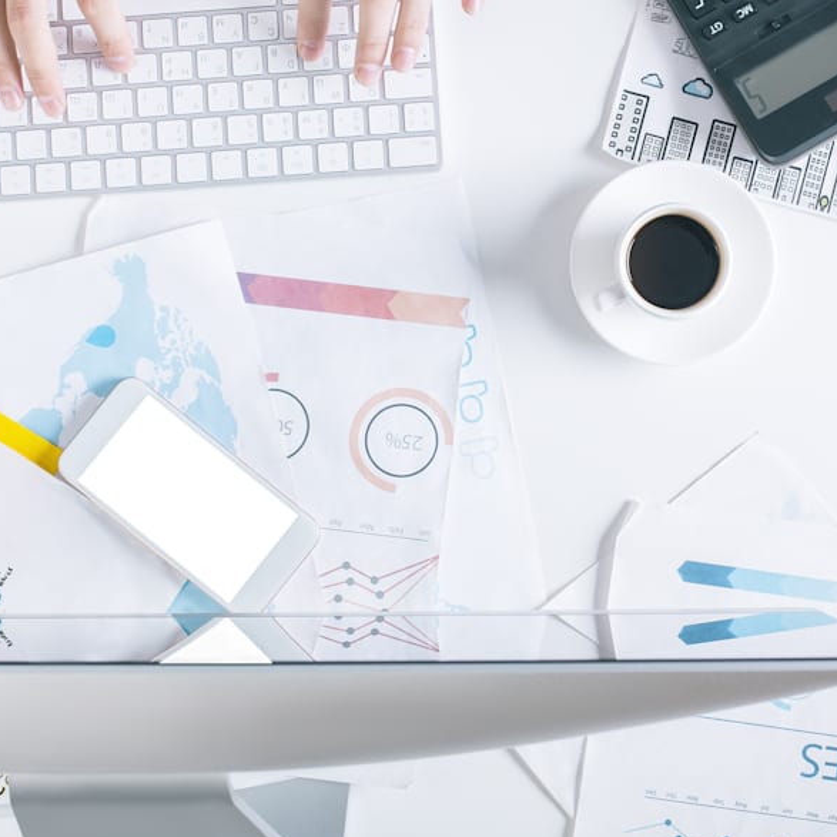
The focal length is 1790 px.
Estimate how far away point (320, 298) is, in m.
0.987
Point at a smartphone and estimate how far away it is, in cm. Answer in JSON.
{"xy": [187, 498], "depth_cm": 96.0}
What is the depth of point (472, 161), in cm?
100.5
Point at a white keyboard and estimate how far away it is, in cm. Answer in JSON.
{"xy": [180, 101], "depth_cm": 99.6}
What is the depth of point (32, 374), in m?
0.976
